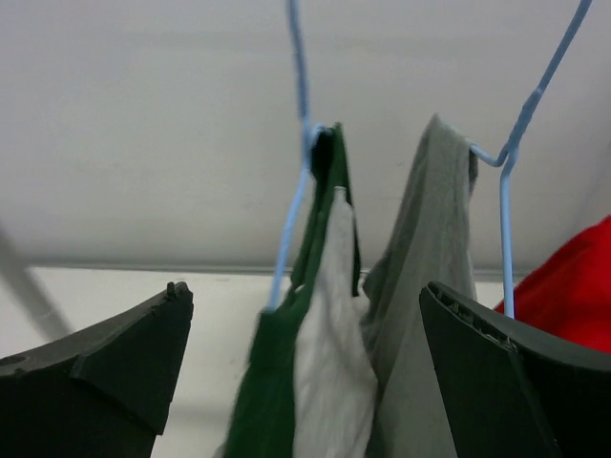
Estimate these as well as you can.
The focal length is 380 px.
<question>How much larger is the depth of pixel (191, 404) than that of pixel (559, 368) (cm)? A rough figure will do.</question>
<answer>About 47 centimetres</answer>
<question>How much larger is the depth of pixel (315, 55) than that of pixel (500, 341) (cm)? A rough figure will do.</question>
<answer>About 43 centimetres</answer>
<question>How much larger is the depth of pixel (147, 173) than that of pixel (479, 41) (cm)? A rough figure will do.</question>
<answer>About 15 centimetres</answer>
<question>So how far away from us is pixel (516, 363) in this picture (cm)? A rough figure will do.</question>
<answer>About 8 centimetres</answer>
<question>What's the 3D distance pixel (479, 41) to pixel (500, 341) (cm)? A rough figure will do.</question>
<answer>About 54 centimetres</answer>
